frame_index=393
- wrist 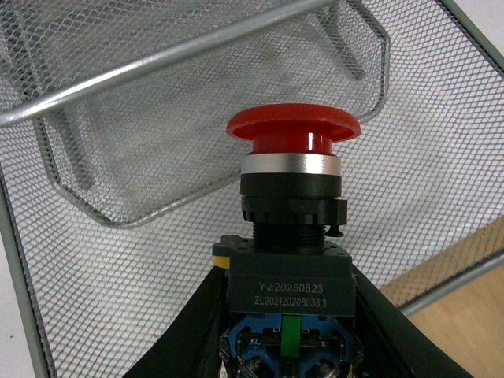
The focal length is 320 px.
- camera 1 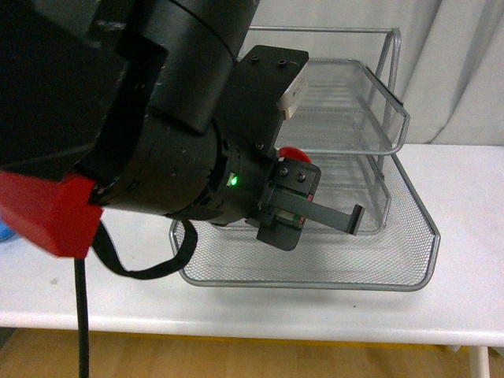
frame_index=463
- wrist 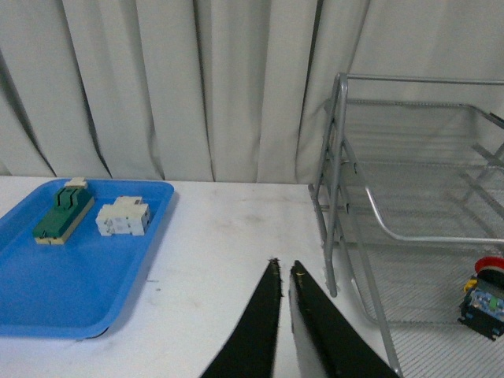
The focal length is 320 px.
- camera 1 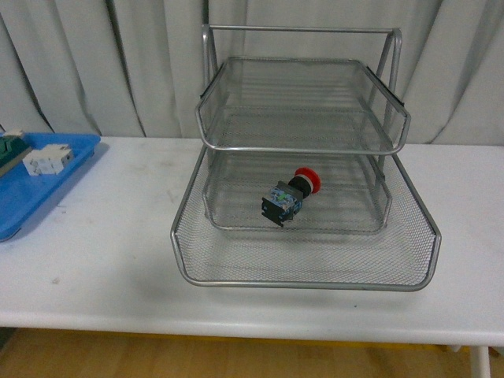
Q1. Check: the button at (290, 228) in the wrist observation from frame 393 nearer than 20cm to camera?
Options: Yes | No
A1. Yes

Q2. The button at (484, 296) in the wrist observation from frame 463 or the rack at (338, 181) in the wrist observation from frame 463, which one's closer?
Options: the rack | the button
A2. the button

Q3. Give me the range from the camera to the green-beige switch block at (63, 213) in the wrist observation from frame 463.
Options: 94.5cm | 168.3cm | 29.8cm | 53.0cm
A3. 53.0cm

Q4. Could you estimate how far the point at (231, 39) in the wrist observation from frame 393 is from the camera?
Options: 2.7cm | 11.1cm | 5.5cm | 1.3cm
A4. 11.1cm

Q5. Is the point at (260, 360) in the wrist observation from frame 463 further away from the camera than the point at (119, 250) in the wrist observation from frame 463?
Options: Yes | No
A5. No

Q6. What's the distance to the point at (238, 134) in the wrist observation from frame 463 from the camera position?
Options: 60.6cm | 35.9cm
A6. 60.6cm

